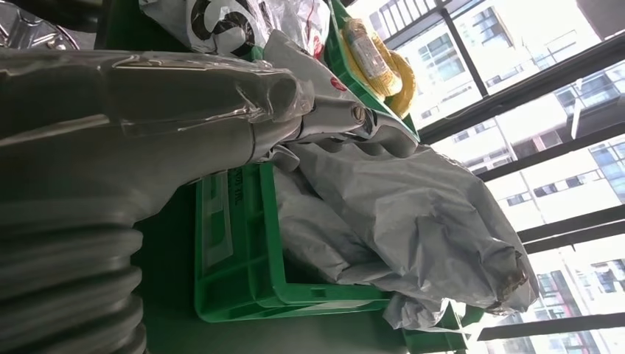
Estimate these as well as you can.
Give me the range from the camera to the surface at 437,208. -> Close to 9.7in.
Give me the range from the camera to the surface at 386,181. -> Close to 9.6in.
How far does the surface at 386,181 sit from the surface at 437,208? -> Around 1.8in, point to point.
